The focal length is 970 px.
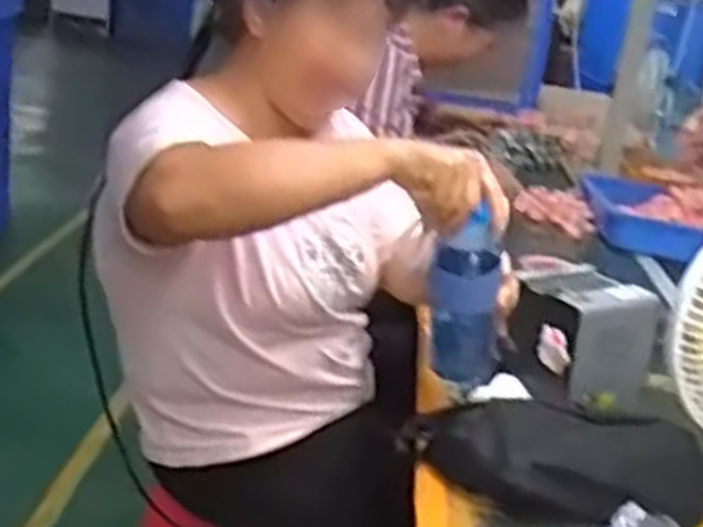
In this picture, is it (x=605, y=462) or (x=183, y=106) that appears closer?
(x=605, y=462)

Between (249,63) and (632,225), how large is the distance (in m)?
0.847

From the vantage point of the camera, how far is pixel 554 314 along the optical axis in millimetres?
1035

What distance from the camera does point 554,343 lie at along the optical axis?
1037 millimetres

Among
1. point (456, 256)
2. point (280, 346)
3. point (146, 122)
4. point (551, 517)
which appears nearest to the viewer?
point (551, 517)

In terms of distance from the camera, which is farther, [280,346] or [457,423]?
[280,346]

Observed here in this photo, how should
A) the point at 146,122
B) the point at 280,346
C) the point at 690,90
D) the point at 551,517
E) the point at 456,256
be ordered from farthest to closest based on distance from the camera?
the point at 690,90 > the point at 280,346 > the point at 146,122 > the point at 456,256 > the point at 551,517

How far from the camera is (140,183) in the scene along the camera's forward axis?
929 millimetres

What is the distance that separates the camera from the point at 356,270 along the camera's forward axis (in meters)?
1.216

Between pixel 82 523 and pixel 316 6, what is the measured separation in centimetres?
108.9

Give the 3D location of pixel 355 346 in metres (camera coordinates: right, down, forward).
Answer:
(0.005, 0.112, 1.316)

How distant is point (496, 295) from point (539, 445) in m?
0.164

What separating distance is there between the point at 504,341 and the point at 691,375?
301 mm

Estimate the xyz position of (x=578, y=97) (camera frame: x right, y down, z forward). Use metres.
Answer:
(0.647, -0.474, 2.766)

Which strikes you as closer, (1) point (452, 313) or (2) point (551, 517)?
(2) point (551, 517)

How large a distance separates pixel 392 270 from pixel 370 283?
0.049 m

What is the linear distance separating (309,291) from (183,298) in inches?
5.71

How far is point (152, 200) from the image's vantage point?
2.909 ft

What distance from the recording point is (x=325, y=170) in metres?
0.923

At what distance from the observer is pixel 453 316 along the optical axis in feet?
3.181

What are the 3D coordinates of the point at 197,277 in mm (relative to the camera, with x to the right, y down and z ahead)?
(-172, 16, 1087)

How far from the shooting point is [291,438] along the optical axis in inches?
47.58

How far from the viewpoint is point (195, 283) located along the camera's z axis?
1.092 metres
